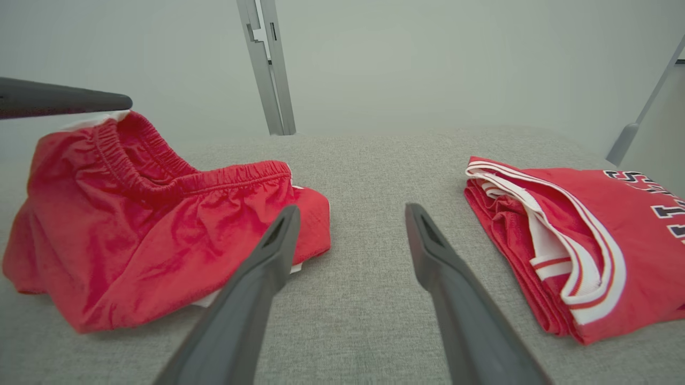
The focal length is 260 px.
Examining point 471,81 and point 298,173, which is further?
point 471,81

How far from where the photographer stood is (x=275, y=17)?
0.572 m

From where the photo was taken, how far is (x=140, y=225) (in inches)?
7.70

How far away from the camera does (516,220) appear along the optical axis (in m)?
0.212

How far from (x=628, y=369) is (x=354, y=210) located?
21.0 cm

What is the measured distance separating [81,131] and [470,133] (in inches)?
17.67

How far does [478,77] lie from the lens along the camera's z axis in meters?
0.643

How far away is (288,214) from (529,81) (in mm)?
786

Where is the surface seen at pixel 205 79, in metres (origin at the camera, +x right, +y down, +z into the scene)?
(-0.335, -0.277, 0.647)

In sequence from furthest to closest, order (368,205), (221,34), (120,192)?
(221,34), (368,205), (120,192)

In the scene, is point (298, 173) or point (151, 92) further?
point (151, 92)

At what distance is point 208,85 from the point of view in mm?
655

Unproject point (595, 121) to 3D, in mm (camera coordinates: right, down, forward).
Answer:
(709, -195, 707)

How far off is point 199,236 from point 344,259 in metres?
0.111

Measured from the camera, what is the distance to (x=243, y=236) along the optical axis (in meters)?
0.192

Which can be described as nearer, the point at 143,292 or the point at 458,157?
the point at 143,292

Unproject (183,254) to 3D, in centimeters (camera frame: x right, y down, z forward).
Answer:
(-11.0, 4.4, 18.2)

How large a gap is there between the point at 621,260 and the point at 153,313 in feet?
1.000

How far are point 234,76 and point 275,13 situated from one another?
17.7cm

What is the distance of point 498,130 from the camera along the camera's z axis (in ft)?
1.346

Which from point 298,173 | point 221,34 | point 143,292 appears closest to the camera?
point 143,292

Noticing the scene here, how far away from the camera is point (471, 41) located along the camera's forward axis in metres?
0.598

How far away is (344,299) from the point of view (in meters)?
0.185
